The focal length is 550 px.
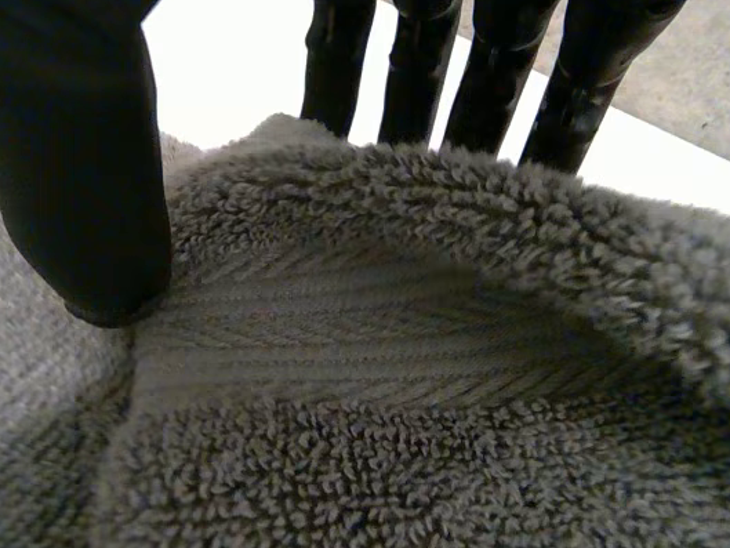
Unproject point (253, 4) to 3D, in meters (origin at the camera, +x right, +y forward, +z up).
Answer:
(-0.078, 0.377, 0.188)

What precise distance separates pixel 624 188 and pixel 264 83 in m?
0.223

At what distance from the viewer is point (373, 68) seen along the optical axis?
1.179 feet

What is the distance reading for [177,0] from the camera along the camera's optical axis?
329 millimetres

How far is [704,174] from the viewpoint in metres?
0.440

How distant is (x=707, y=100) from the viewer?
1.653 feet

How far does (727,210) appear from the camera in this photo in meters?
0.381

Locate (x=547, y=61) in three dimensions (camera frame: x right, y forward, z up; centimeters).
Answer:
(17.5, 53.4, 20.5)

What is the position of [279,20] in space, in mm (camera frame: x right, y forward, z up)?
(-59, 371, 174)

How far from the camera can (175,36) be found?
28.4 cm

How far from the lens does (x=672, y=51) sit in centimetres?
49.7

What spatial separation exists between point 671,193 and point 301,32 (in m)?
0.267

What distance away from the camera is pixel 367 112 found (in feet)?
0.998

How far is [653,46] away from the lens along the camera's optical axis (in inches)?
19.71
